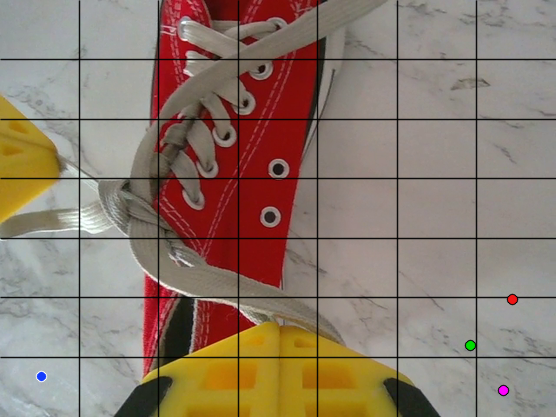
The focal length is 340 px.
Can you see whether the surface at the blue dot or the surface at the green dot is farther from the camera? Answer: The surface at the blue dot
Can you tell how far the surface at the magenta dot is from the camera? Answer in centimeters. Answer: 14.4cm
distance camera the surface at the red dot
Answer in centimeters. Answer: 14.3cm
